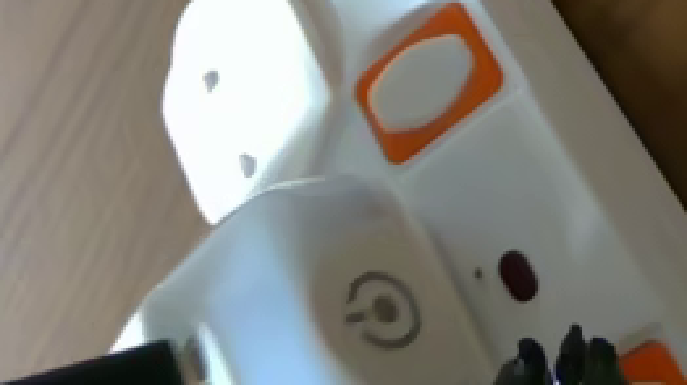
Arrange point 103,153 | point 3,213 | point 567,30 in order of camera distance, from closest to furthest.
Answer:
point 567,30 → point 103,153 → point 3,213

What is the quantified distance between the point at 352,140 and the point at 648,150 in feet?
0.144

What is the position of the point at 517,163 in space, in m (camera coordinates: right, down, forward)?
(0.024, -0.004, 0.113)

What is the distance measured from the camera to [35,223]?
332 millimetres

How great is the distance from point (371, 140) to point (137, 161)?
0.145 metres

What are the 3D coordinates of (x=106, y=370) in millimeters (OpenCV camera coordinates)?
(-24, 19, 101)

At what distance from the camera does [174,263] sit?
0.247 m

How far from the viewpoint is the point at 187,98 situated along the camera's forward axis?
16.4cm

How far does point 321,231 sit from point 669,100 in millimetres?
52

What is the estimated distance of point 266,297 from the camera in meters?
0.098

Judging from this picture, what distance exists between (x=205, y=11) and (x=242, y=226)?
66mm

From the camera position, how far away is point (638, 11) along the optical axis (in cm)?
11.6

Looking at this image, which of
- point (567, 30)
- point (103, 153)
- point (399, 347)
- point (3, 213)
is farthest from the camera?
point (3, 213)

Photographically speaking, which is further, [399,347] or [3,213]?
[3,213]

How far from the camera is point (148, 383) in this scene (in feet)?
0.333

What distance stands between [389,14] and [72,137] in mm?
194

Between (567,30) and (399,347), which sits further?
(567,30)

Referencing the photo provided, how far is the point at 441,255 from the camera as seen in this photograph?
0.116m

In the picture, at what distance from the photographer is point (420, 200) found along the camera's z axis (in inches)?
4.73

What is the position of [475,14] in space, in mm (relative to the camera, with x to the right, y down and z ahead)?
(19, -25, 119)

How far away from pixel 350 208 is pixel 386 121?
24 mm

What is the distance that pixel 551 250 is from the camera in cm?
10.9
